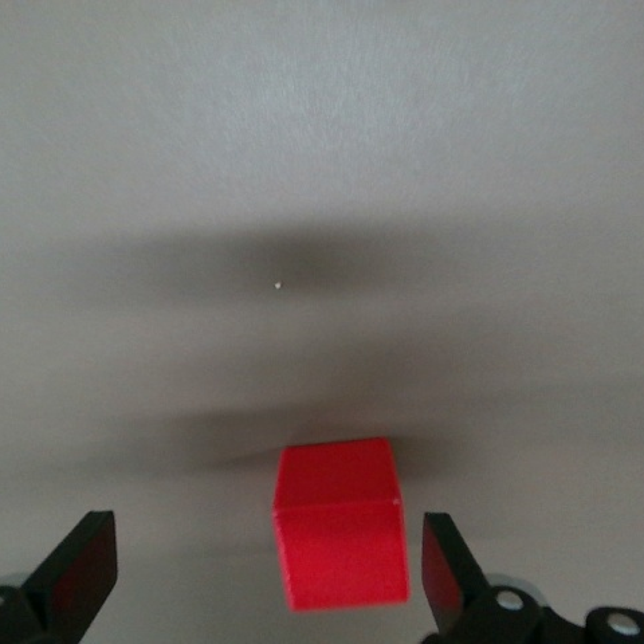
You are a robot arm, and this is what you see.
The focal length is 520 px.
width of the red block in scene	4.8 cm
